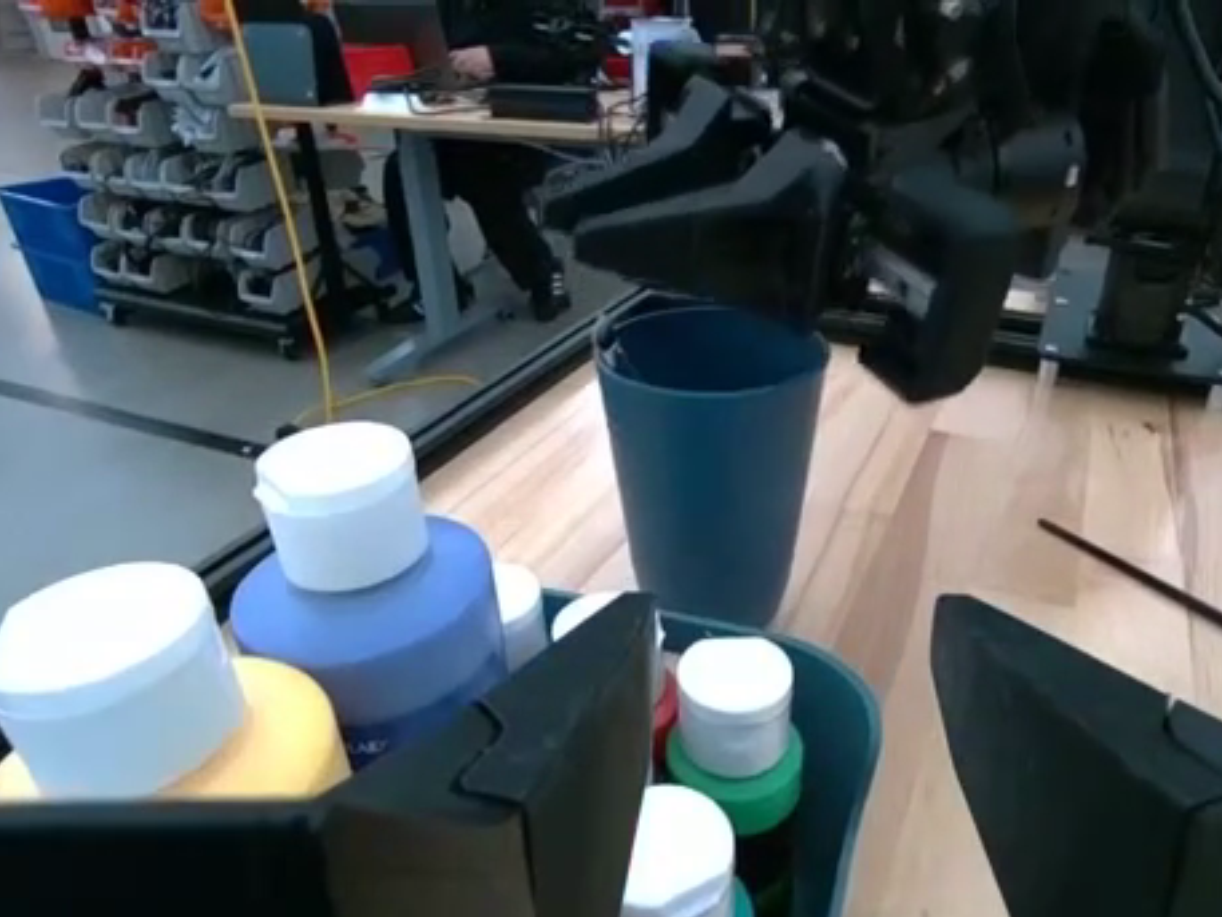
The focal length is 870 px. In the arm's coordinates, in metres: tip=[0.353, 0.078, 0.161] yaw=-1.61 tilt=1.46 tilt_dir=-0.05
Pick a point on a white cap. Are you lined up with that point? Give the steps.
White cap: at (110, 693)
Spot straight below the gripper: below the picture
Offset right in the picture ≈ -0.087 m
Offset up in the picture ≈ -0.005 m (measured in the arm's xy plane; from this camera angle, the point appears above the landing spot)
Picture right, in the arm's axes = (cos(yaw), sin(yaw)) = (cos(-1.61), sin(-1.61)) = (-0.039, -0.999)
Picture up, in the arm's axes = (-sin(yaw), cos(yaw)) = (0.999, -0.039)
Move = offset right × picture right + offset up × picture up = -0.087 × (-0.039, -0.999) + (-0.005) × (0.999, -0.039) = (-0.002, 0.087) m
Target = tip + move = (0.353, 0.078) + (-0.002, 0.087) = (0.351, 0.165) m
Length of the move = √((-0.002)² + 0.087²) = 0.087 m
Lined up (within 0.02 m)? 0.087 ≥ 0.02, so no
